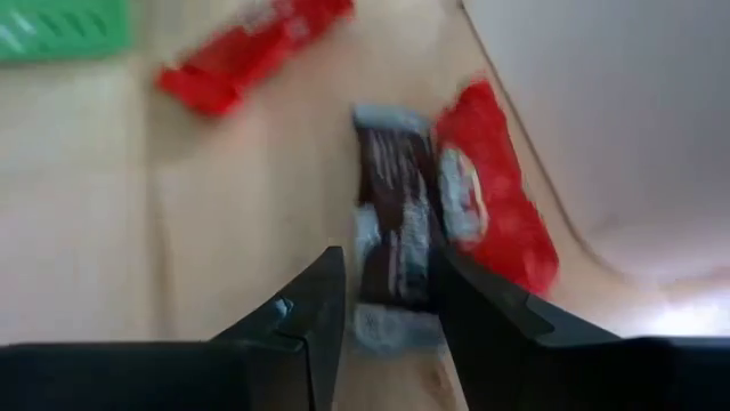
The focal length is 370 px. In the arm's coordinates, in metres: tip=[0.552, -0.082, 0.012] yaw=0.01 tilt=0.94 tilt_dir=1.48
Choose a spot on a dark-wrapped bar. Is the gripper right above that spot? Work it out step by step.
Dark-wrapped bar: at (392, 228)
Where the gripper would land: (398, 265)
Offset right in the image ≈ -0.002 m
Offset up in the image ≈ 0.010 m
Image right, in the arm's axes = (cos(yaw), sin(yaw)) = (cos(0.01), sin(0.01)) = (1.000, 0.010)
Image up, in the arm's axes = (-sin(yaw), cos(yaw)) = (-0.010, 1.000)
Move = offset right * image right + offset up * image up = -0.002 * (1.000, 0.010) + 0.010 * (-0.010, 1.000) = (-0.002, 0.010) m
Goal = tip + move = (0.552, -0.082) + (-0.002, 0.010) = (0.550, -0.072) m
Distance to move = sqrt((-0.002)^2 + 0.010^2) = 0.010 m
Lined up (within 0.02 m)? 0.010 < 0.02, so yes
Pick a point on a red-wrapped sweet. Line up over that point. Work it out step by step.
Red-wrapped sweet: at (492, 195)
Where the gripper would land: (398, 265)
Offset right in the image ≈ 0.029 m
Offset up in the image ≈ 0.022 m
Image right, in the arm's axes = (cos(yaw), sin(yaw)) = (cos(0.01), sin(0.01)) = (1.000, 0.010)
Image up, in the arm's axes = (-sin(yaw), cos(yaw)) = (-0.010, 1.000)
Move = offset right * image right + offset up * image up = 0.029 * (1.000, 0.010) + 0.022 * (-0.010, 1.000) = (0.029, 0.022) m
Goal = tip + move = (0.552, -0.082) + (0.029, 0.022) = (0.581, -0.060) m
Distance to move = sqrt(0.029^2 + 0.022^2) = 0.036 m
Lined up before moving (within 0.02 m)? 0.036 >= 0.02, so no
